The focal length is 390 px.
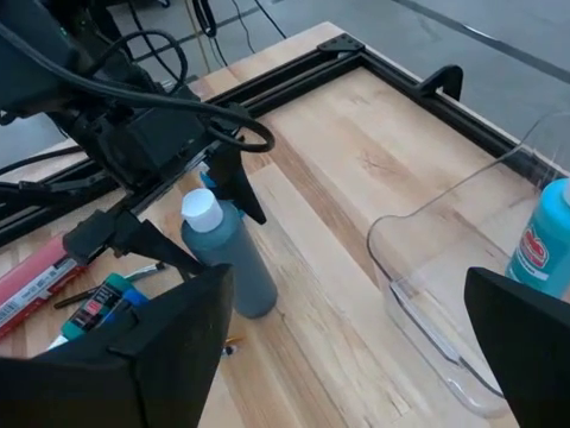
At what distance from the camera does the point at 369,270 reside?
410mm

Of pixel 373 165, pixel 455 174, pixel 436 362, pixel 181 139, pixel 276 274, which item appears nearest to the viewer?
pixel 181 139

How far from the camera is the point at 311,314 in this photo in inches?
15.52

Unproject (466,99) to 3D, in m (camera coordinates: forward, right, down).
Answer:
(1.816, 0.885, -0.560)

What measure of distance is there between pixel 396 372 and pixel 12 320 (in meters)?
0.41

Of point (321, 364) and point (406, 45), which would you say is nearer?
point (321, 364)

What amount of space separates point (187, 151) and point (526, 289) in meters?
0.28

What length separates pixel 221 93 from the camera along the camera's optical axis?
0.64 meters

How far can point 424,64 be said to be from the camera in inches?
80.81

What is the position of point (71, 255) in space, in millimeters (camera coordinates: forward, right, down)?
(278, -147, 28)

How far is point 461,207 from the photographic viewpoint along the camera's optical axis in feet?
1.42

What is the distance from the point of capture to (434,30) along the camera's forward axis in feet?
7.38

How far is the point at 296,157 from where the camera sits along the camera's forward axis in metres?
0.54

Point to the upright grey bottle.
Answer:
[229,257]

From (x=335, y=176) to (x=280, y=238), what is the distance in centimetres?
11.4

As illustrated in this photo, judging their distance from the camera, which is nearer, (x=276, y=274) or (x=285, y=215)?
(x=276, y=274)

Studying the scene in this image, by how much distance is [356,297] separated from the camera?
394 mm

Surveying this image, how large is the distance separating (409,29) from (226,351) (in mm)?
2436
